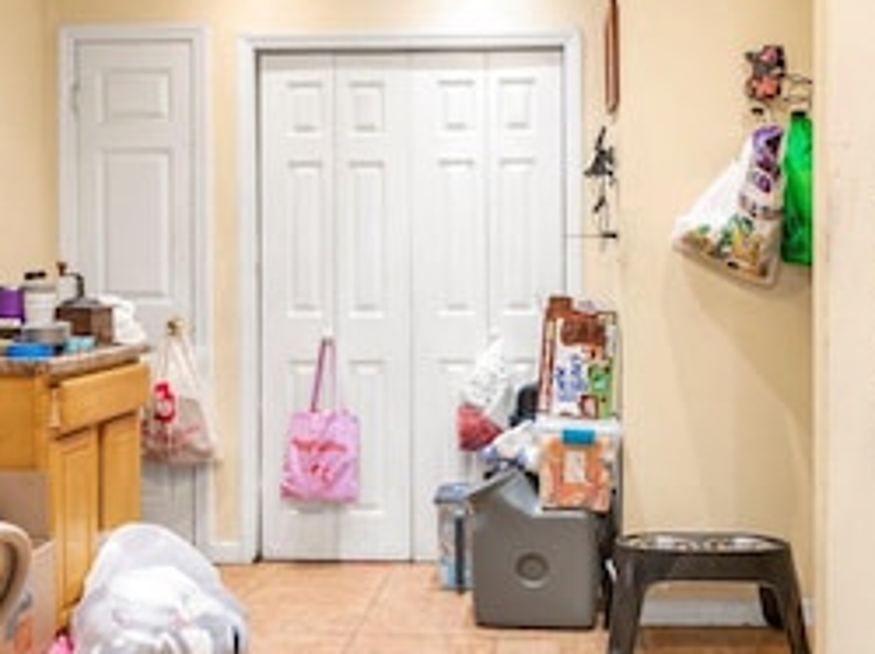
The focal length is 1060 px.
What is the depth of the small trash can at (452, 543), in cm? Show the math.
Opposite edges: (452, 481), (451, 590)
True size: about 39.0 cm
Size in the image = sqrt((452 - 451)^2 + (590 - 481)^2) = 109 px
Depth = focal length * true size / size in the image = 1060 * 39.0 / 109 = 379.3 cm
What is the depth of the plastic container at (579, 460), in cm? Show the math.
Opposite edges: (579, 418), (579, 510)
True size: about 29.0 cm
Size in the image = 510 - 418 = 92 px
Depth = focal length * true size / size in the image = 1060 * 29.0 / 92 = 334.1 cm
